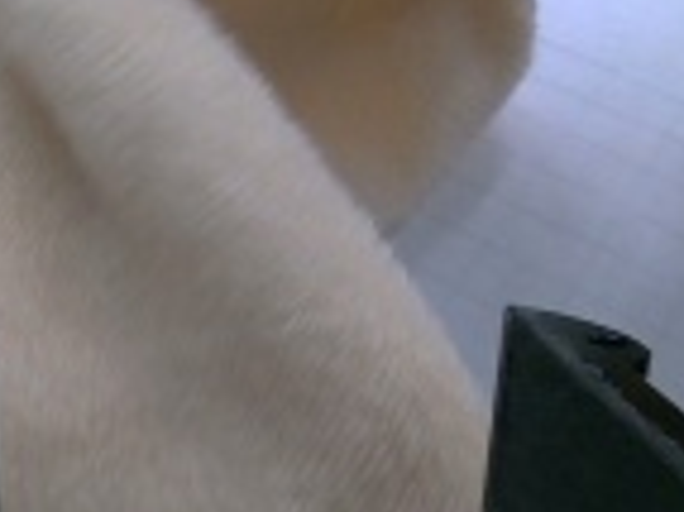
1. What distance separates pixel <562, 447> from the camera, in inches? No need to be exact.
roughly 4 in
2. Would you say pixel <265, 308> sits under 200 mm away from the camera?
yes
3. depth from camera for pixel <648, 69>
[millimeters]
roughly 365 mm
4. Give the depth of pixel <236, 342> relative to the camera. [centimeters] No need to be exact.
roughly 12 cm
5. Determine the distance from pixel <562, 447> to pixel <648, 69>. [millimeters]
roughly 295 mm
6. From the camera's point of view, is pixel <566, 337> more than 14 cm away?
no
